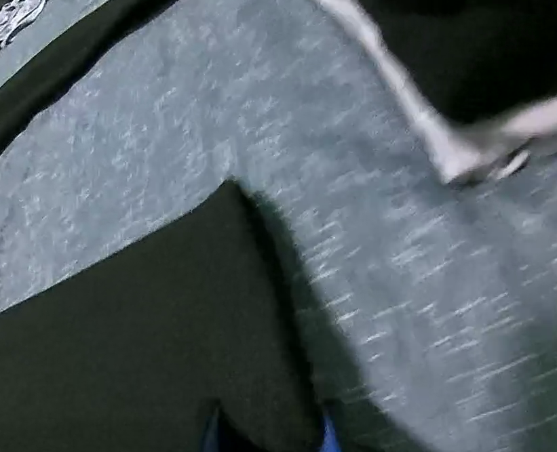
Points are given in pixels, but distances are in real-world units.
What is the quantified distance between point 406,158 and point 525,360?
9.2 cm

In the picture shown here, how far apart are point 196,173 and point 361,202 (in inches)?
3.72

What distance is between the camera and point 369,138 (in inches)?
7.03

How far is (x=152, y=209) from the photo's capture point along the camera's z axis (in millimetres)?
221

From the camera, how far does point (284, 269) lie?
164mm

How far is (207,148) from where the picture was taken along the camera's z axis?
223 mm

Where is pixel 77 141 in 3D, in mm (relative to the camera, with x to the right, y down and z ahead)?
(-157, -74, 302)

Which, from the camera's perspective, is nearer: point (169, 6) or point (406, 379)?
point (406, 379)

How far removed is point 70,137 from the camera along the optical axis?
311 millimetres

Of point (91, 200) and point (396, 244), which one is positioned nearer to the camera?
point (396, 244)

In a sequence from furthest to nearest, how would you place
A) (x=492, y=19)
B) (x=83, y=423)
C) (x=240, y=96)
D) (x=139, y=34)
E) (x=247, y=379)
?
(x=139, y=34) → (x=240, y=96) → (x=83, y=423) → (x=247, y=379) → (x=492, y=19)

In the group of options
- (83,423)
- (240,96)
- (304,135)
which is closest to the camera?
(83,423)

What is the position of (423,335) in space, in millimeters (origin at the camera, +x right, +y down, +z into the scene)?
(48, 34, 128)

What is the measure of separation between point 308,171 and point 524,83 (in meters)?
0.10

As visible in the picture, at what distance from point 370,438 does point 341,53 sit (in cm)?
18.8

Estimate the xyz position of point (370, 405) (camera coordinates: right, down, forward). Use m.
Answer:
(0.030, 0.057, 0.123)

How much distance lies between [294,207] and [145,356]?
0.09 metres

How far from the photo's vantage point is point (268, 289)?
15.2 centimetres

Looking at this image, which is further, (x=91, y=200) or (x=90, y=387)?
(x=91, y=200)

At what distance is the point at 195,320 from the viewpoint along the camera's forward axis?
0.16 m

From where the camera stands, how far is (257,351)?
0.14 m

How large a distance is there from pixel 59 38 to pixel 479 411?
0.50 metres

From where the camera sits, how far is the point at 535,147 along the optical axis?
13.5 cm
